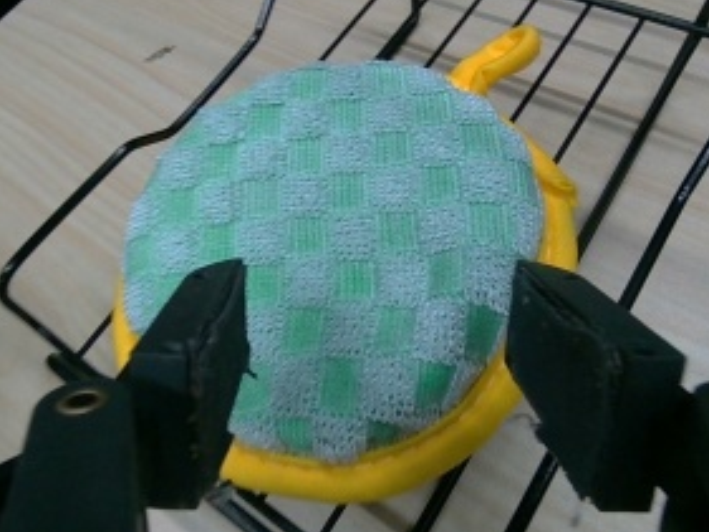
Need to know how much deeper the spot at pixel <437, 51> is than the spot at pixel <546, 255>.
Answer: Approx. 10.0 cm.
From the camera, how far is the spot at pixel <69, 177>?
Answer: Approx. 23.8 cm.
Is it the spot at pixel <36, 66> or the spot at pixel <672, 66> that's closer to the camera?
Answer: The spot at pixel <672, 66>.
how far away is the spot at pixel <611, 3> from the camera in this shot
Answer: Approx. 18.8 cm.
